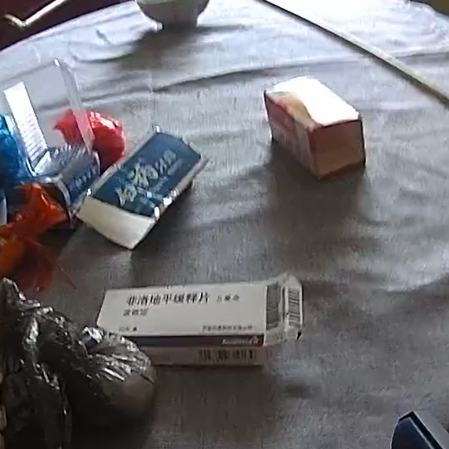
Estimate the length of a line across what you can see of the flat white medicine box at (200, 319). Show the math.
Actual span ~ 5.0 cm
Edge pixels: (197, 284), (204, 366)
Span in pixels = sqrt((204 - 197)**2 + (366 - 284)**2) = 82 px
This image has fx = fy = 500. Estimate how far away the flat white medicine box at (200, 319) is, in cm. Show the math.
Distance from the camera = focal length * actual span / span in pixels = 500 * 5.0 / 82 = 30.5 cm
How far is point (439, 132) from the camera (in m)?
0.396
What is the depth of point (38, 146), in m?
0.398
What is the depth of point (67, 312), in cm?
33.2
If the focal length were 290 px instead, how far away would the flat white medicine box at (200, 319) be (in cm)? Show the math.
Distance from the camera = focal length * actual span / span in pixels = 290 * 5.0 / 82 = 17.7 cm
